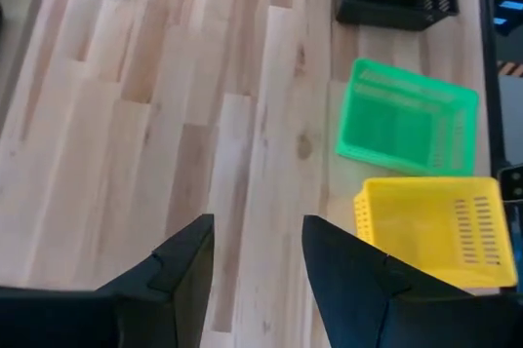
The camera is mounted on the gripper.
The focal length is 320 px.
Question: Is the green basket seen at (410, 113) too broad to fit between fingers with a 30 cm opening? Answer yes or no.
Answer: No.

Question: Where is the green basket seen at (410, 113) vertically in the frame compared to the yellow basket seen at (431, 219), up or down?
Answer: Up.

Question: which way does the black basket seen at (407, 13) move in the image to get to the yellow basket seen at (431, 219), up or down?
Answer: Down.

